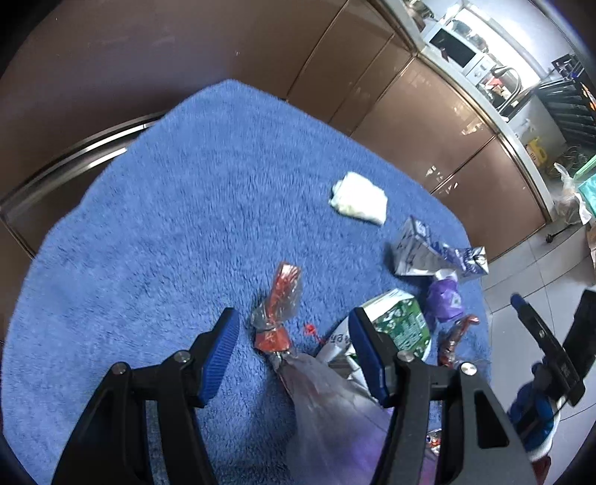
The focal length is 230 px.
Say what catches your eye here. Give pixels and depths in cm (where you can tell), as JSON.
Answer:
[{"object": "crushed blue-and-white carton", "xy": [435, 254], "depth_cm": 19.3}, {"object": "blue fleece mat", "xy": [167, 223], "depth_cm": 14.4}, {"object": "red wrapper", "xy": [277, 309], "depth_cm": 13.3}, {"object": "clear plastic bag", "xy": [323, 403]}, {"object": "purple glove", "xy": [444, 298], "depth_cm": 18.3}, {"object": "white tissue", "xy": [358, 199], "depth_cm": 23.4}]

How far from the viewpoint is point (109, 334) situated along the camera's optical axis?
0.308 feet

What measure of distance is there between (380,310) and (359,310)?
0.203ft

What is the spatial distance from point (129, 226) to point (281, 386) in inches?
5.90

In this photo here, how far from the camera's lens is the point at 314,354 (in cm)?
15.0

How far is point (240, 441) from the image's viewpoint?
10.0 centimetres

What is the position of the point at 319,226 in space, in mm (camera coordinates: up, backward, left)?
(22, -210, -22)

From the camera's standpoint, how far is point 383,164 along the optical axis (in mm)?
342

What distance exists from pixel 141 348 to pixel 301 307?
0.371 ft

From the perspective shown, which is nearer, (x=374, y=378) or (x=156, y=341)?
(x=374, y=378)

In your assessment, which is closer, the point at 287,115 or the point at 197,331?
the point at 197,331

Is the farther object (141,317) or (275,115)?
(275,115)

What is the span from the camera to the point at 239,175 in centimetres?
19.5

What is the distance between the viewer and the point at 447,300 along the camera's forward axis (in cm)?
18.0

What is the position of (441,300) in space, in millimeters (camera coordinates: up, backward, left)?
(-48, -184, -141)

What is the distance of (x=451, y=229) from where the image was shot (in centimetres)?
37.1

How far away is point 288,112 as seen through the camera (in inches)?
11.42

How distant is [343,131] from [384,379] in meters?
0.96
